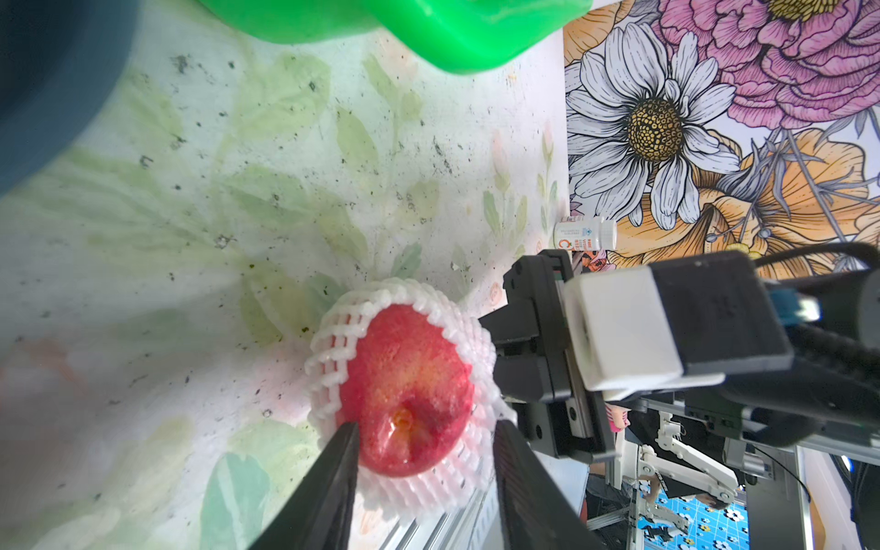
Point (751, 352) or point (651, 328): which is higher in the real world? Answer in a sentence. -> It's point (751, 352).
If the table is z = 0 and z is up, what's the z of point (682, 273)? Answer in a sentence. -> Its height is 13.9 centimetres.
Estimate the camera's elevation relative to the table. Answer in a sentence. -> It's 13.3 centimetres up.
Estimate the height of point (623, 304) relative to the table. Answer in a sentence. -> It's 12.5 centimetres up.
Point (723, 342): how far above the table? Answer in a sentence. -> Its height is 14.7 centimetres.
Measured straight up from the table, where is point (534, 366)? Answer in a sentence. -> Its height is 8.4 centimetres.
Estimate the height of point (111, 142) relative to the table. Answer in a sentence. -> Its height is 0.0 centimetres.
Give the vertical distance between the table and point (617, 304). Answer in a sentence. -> Its height is 12.4 centimetres.
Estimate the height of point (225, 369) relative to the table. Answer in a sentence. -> Its height is 0.0 centimetres.
